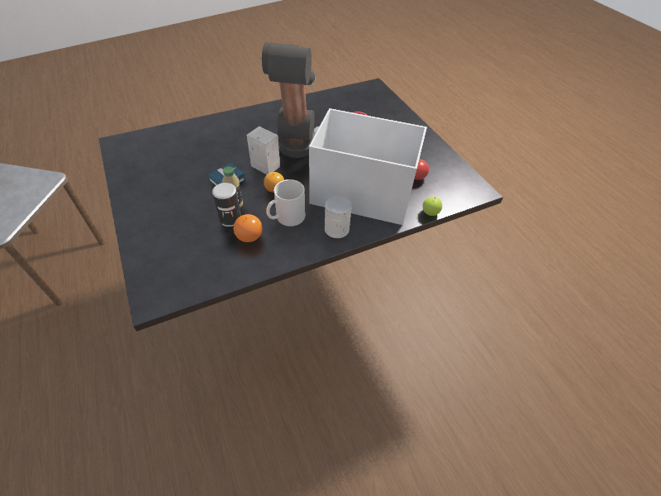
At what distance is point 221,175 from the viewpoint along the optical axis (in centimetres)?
133.3

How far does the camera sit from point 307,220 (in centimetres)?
125.6

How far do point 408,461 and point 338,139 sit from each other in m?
1.211

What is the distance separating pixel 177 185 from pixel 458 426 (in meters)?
1.396

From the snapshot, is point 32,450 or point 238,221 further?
point 32,450

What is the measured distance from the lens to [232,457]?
1.541 m

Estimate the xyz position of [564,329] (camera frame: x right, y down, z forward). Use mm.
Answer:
(1105, 384, 1935)

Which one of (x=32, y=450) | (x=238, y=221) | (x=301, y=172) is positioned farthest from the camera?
(x=32, y=450)

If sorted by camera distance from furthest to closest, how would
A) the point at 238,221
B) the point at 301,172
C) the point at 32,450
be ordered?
1. the point at 32,450
2. the point at 301,172
3. the point at 238,221

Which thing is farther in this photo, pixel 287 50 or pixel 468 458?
pixel 468 458

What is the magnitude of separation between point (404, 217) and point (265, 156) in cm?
48.5

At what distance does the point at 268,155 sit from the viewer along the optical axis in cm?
132.1

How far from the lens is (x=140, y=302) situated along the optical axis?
3.456ft

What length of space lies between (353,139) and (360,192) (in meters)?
0.212

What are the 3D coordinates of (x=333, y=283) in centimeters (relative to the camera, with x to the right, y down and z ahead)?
(1.5, 17.7, 206.2)

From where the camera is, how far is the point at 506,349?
6.104 ft

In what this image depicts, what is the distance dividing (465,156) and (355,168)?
1.854 m

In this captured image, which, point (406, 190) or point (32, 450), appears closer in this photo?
point (406, 190)

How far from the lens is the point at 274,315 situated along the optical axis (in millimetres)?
1933

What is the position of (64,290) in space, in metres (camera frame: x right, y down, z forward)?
(-1.289, 0.206, 1.983)

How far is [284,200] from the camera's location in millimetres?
1158

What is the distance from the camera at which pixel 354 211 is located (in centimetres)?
127.0

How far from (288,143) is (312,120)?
0.380ft
